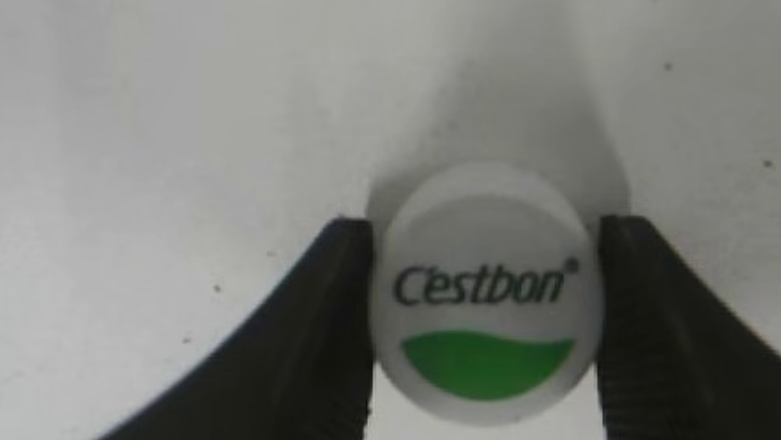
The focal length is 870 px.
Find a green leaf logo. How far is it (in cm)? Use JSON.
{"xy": [476, 366], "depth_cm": 10.7}
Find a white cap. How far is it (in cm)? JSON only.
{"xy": [486, 287], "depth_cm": 10.7}
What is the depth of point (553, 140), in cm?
13.3
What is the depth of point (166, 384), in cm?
14.9
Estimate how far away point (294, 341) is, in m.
0.086
